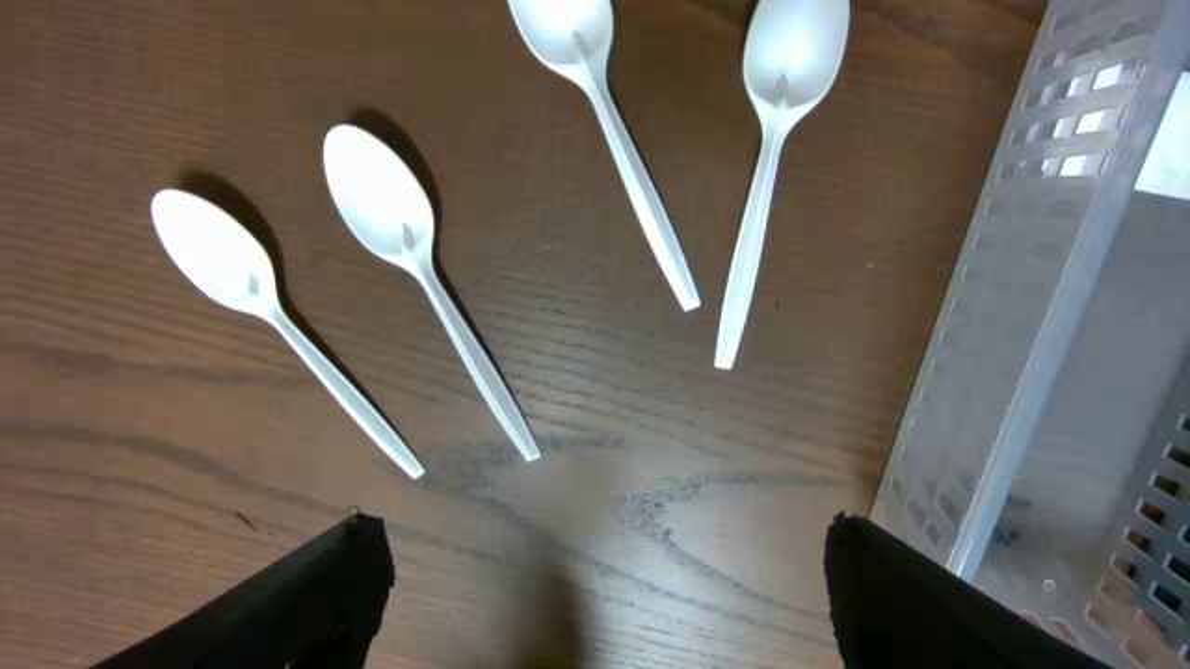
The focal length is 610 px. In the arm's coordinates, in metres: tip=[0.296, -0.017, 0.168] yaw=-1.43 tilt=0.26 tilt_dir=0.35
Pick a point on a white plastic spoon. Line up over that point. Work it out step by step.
White plastic spoon: pixel (216, 251)
Going straight down, the gripper lands at: (620, 329)
Offset right in the picture ≈ -0.180 m
Offset up in the picture ≈ 0.033 m
Picture right, in the arm's axes = (cos(yaw), sin(yaw)) = (cos(-1.43), sin(-1.43)) = (0.140, -0.990)
Picture up, in the arm's axes = (-sin(yaw), cos(yaw)) = (0.990, 0.140)
Move = offset right · picture right + offset up · picture up = -0.180 · (0.140, -0.990) + 0.033 · (0.990, 0.140) = (0.007, 0.183) m
Target = tip + move = (0.296, -0.017) + (0.007, 0.183) = (0.303, 0.166) m
Distance to move = √(0.007² + 0.183²) = 0.183 m
Lined up before moving (within 0.02 m)? 0.183 ≥ 0.02, so no
